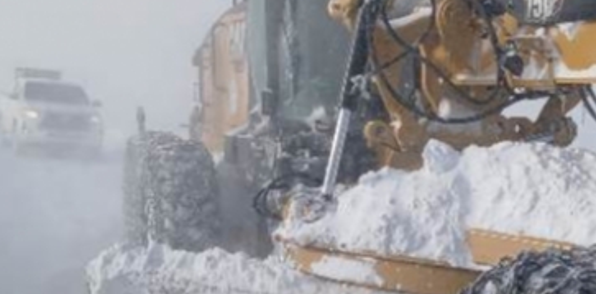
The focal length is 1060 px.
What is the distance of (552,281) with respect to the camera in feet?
8.08

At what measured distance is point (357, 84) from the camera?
16.1 feet

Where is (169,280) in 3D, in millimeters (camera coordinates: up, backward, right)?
(-691, -5550, -662)

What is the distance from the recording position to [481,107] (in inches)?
206

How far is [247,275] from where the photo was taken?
17.6 ft

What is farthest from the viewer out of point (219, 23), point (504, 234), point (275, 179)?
point (219, 23)

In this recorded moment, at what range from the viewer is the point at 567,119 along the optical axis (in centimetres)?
610

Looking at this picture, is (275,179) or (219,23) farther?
(219,23)

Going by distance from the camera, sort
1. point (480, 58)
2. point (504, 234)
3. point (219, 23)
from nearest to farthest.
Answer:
point (504, 234)
point (480, 58)
point (219, 23)

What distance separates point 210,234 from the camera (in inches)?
274

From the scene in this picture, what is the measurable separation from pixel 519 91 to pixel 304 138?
236 cm

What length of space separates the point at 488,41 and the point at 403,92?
75 cm

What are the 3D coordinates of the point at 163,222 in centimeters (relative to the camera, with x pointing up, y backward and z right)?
(-49, -697, -87)

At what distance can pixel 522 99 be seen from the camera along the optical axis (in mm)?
4890

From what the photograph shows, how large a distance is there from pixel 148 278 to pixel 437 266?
1.92 m

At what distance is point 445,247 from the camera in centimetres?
420

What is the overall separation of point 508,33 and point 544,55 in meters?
0.46

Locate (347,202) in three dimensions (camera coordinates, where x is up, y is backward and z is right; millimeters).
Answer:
(-248, -4716, 219)

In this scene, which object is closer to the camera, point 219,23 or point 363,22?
point 363,22

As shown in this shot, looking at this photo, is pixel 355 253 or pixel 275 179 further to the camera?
pixel 275 179

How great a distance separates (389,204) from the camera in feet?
14.9

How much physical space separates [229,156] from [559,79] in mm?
3890

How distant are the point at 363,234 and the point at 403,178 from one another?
0.99 feet
